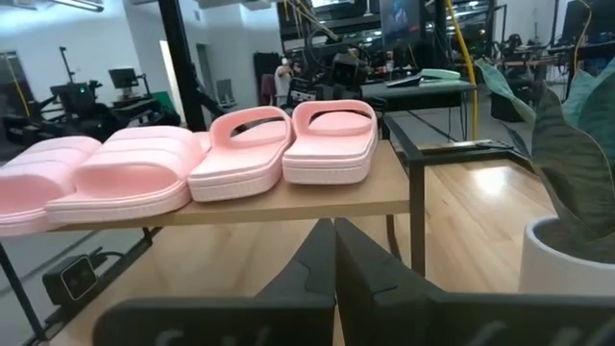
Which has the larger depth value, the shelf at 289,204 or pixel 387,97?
Looks like pixel 387,97.
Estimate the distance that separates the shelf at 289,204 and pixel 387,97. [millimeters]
About 848 millimeters.
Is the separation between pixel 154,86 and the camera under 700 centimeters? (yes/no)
yes
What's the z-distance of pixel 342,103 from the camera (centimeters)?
It's 36.3 centimeters away.
